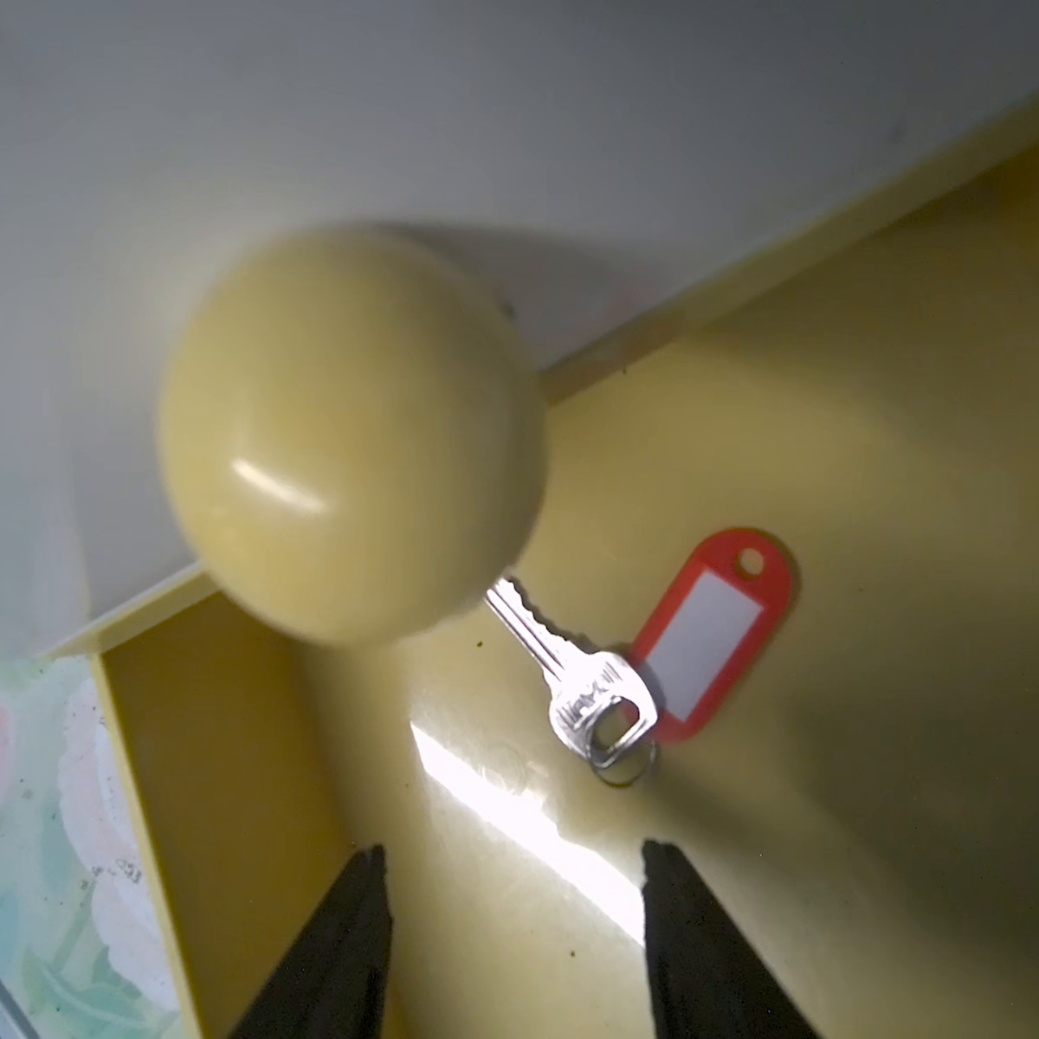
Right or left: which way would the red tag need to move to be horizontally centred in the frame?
Left
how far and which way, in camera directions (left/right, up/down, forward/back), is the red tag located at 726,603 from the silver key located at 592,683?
1.1 inches right, 0.7 inches up, 0.4 inches back
